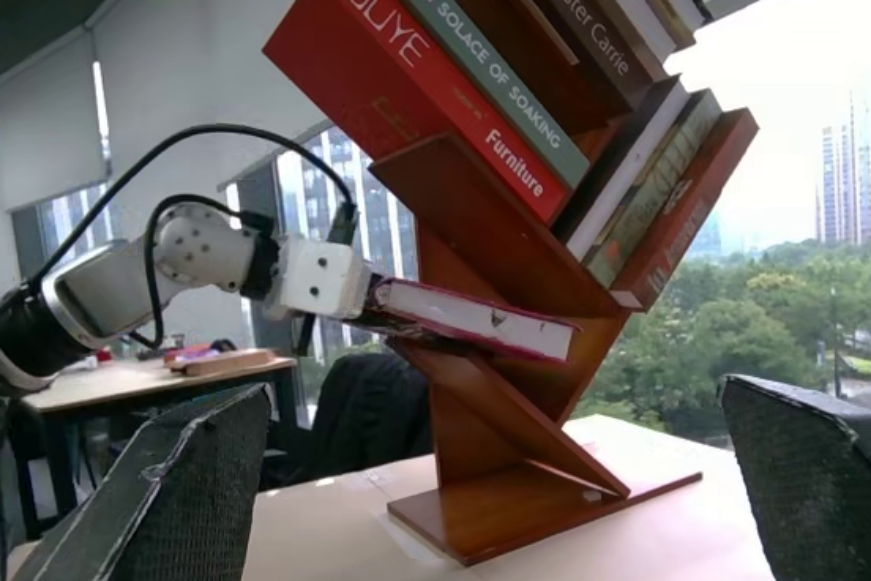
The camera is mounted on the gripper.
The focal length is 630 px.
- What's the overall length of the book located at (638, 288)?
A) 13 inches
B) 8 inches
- B) 8 inches
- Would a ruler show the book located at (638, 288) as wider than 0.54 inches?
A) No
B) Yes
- B) Yes
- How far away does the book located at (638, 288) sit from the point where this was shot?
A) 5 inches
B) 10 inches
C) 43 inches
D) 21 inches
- D) 21 inches
